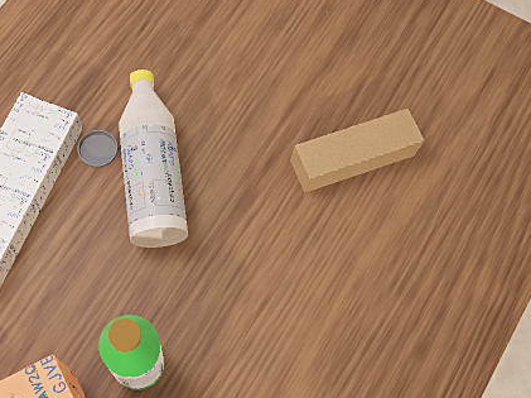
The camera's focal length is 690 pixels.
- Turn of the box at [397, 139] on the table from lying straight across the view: 22 degrees
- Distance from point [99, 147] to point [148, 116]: 9 cm
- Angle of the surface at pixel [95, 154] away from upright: 90 degrees
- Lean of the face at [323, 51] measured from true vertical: 90 degrees
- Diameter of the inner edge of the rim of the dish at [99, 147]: 5 cm
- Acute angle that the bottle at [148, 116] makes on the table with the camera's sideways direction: 81 degrees
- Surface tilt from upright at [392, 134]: 90 degrees
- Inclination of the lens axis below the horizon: 67 degrees
